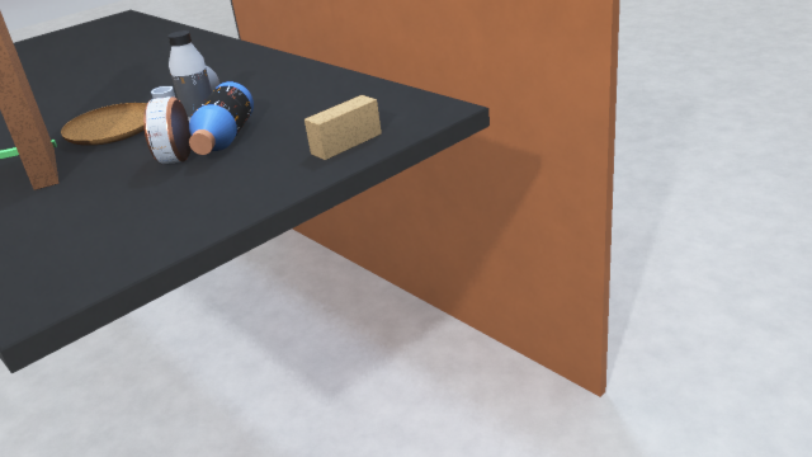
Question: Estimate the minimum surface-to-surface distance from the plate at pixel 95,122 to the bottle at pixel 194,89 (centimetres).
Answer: 4.1

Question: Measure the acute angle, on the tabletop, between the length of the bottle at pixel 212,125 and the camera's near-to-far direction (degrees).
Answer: 9

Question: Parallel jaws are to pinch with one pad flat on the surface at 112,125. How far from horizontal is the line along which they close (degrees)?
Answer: 90

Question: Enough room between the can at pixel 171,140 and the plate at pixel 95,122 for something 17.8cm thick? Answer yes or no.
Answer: No

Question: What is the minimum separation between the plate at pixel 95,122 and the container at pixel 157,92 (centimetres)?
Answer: 3.6

